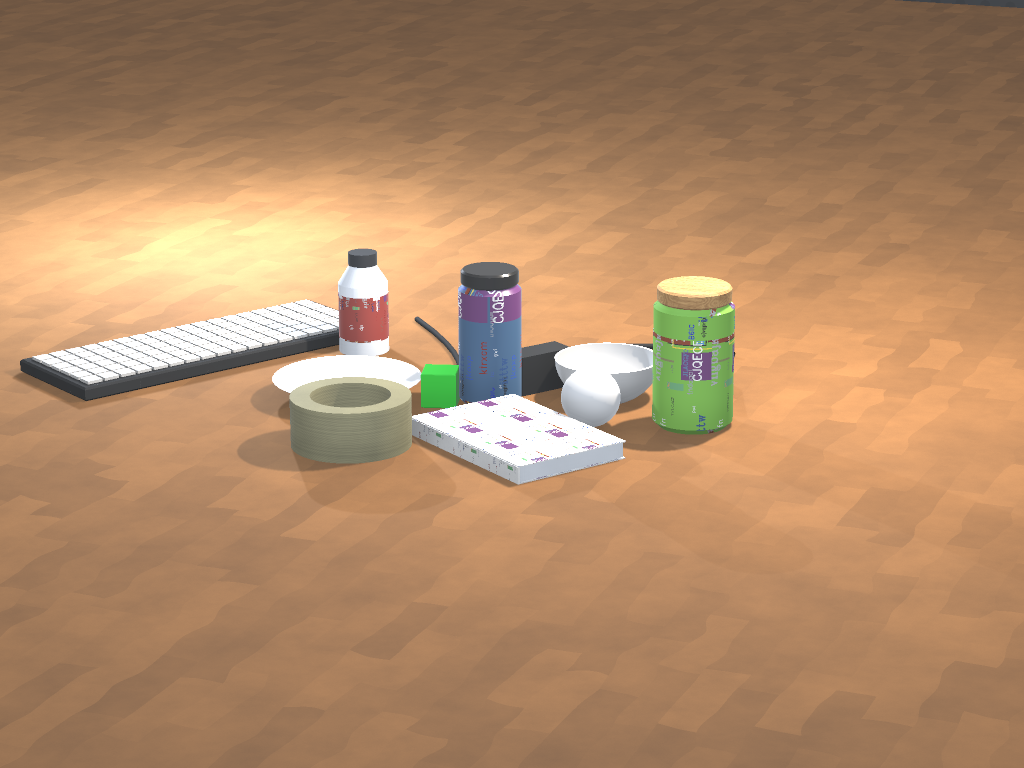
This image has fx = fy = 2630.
* **the spot at 354,219 minus the bottle at pixel 363,306 depth (metres):** 0.59
* **the jar at pixel 489,331 observed depth (metres):** 2.53
* **the jar at pixel 489,331–the cube at pixel 440,386 distance (metres):** 0.08
* **distance from camera to the cube at pixel 440,386 (metres):** 2.56
